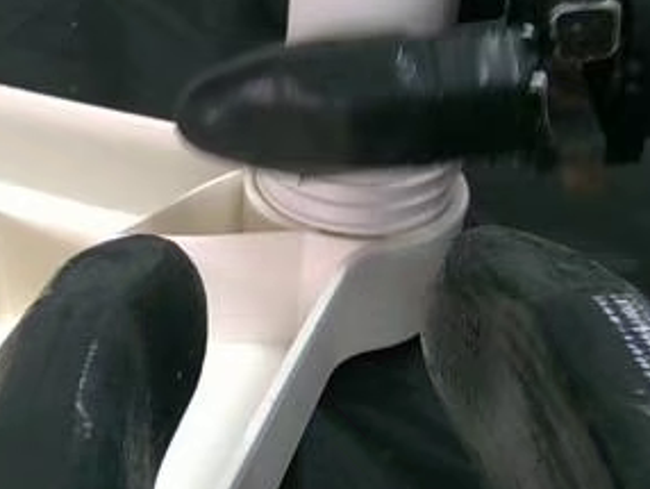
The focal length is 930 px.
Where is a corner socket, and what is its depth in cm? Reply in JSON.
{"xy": [360, 196], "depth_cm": 19.3}
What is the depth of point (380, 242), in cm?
19.9
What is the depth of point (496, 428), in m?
0.082
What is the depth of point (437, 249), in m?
0.208
